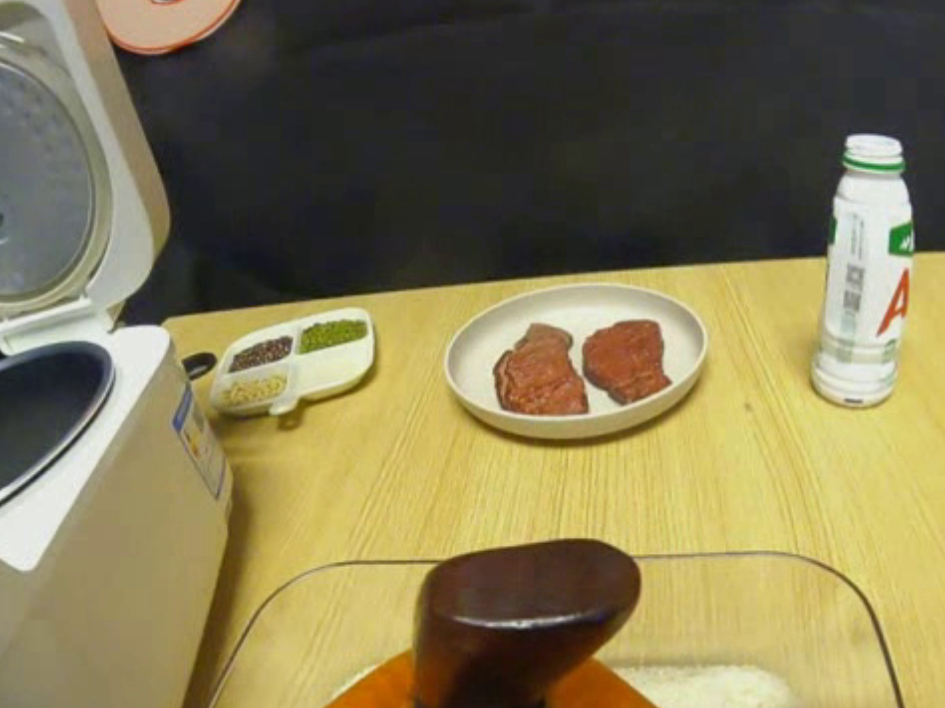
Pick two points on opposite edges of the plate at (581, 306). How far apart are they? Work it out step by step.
Physical size ≈ 20.7 cm
Edge pixels: (447, 373), (703, 350)
Apparent size = sqrt((703 - 447)^2 + (373 - 350)^2) = 257 px
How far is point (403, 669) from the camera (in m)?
0.121
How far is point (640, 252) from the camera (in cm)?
72.8
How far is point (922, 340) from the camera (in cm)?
44.6
